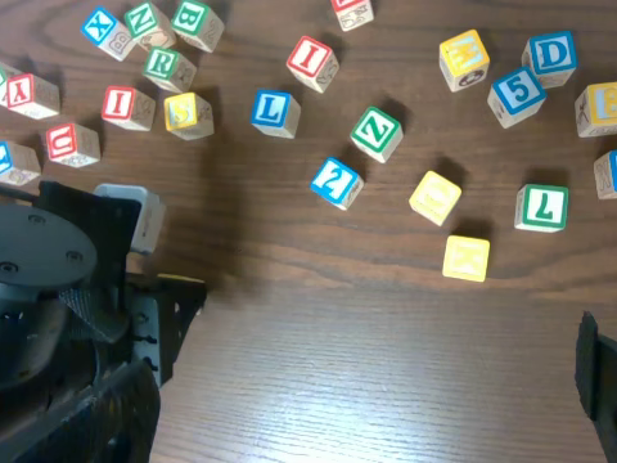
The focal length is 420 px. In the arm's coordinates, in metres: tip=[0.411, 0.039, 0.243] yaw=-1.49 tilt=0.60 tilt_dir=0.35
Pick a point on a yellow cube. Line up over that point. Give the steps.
Yellow cube: at (464, 261)
Spot straight below the gripper: (408, 316)
Error right in the image ~ 0.043 m
Error up in the image ~ 0.043 m
Image right, in the arm's axes = (cos(yaw), sin(yaw)) = (cos(-1.49), sin(-1.49)) = (0.081, -0.997)
Image up, in the arm's axes = (-sin(yaw), cos(yaw)) = (0.997, 0.081)
Move = error right * image right + error up * image up = 0.043 * (0.081, -0.997) + 0.043 * (0.997, 0.081) = (0.046, -0.039) m
Goal = tip + move = (0.411, 0.039) + (0.046, -0.039) = (0.457, 0.000) m
Distance to move = sqrt(0.046**2 + (-0.039)**2) = 0.060 m
Lined up before the move (within 0.02 m)? 0.060 >= 0.02, so no
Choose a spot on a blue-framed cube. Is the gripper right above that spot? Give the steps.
Blue-framed cube: at (275, 109)
Spot straight below the gripper: (408, 316)
Error right in the image ~ -0.105 m
Error up in the image ~ 0.168 m
Image right, in the arm's axes = (cos(yaw), sin(yaw)) = (cos(-1.49), sin(-1.49)) = (0.081, -0.997)
Image up, in the arm's axes = (-sin(yaw), cos(yaw)) = (0.997, 0.081)
Move = error right * image right + error up * image up = -0.105 * (0.081, -0.997) + 0.168 * (0.997, 0.081) = (0.159, 0.118) m
Goal = tip + move = (0.411, 0.039) + (0.159, 0.118) = (0.570, 0.157) m
Distance to move = sqrt(0.159**2 + 0.118**2) = 0.198 m
Lined up (within 0.02 m)? 0.198 >= 0.02, so no
